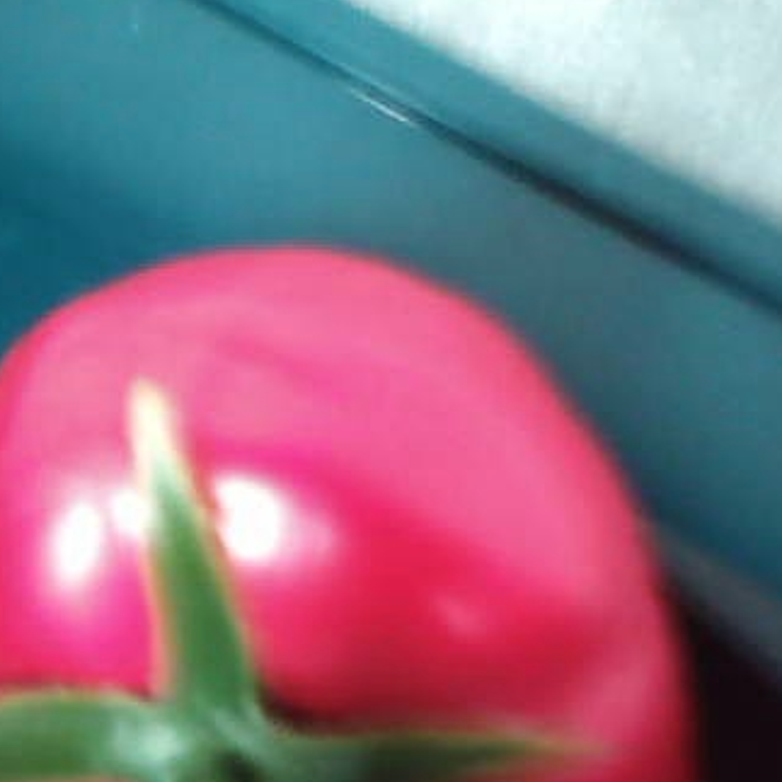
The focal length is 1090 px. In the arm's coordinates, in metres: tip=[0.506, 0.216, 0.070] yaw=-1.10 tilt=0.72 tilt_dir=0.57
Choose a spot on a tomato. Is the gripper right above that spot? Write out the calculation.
Tomato: at (434, 560)
Where the gripper would land: (281, 554)
Gap right in the picture: about 0.014 m
Gap up in the picture: about -0.006 m
Picture right, in the arm's axes = (cos(yaw), sin(yaw)) = (cos(-1.10), sin(-1.10)) = (0.454, -0.891)
Picture up, in the arm's axes = (-sin(yaw), cos(yaw)) = (0.891, 0.454)
Move = gap right * picture right + gap up * picture up = 0.014 * (0.454, -0.891) + (-0.006) * (0.891, 0.454) = (0.001, -0.015) m
Goal = tip + move = (0.506, 0.216) + (0.001, -0.015) = (0.507, 0.201) m
Distance to move = sqrt(0.001^2 + (-0.015)^2) = 0.015 m
Lined up (within 0.02 m)? 0.015 < 0.02, so yes
